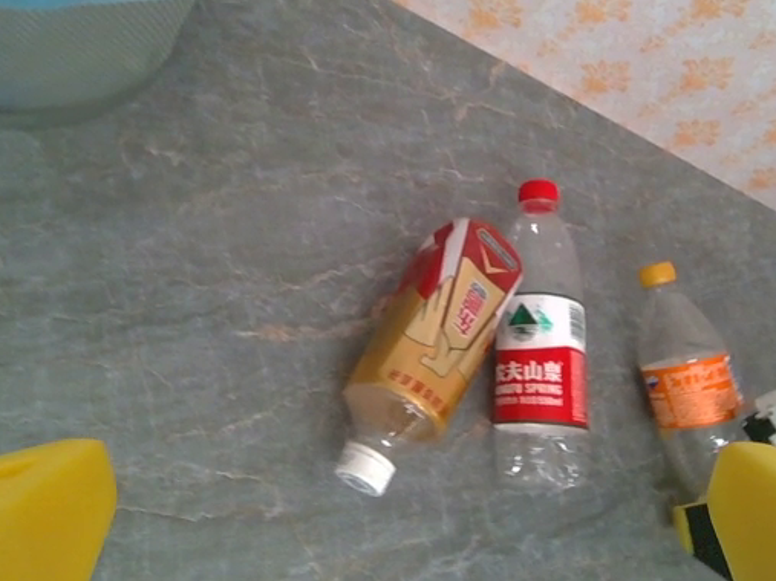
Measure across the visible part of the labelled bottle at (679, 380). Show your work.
Physical size ≈ 7.0 cm
Edges: (646, 391), (731, 364)
Size in pixels = sqrt((731 - 646)^2 + (391 - 364)^2) = 89 px
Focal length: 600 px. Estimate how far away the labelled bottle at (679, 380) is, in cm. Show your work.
Depth = focal length * physical size / size in pixels = 600 * 7.0 / 89 = 47.2 cm
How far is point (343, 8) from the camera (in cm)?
48.6
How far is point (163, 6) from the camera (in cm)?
29.1
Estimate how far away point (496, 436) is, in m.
0.414
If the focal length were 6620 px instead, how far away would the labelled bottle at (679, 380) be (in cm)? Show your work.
Depth = focal length * physical size / size in pixels = 6620 * 7.0 / 89 = 520.7 cm
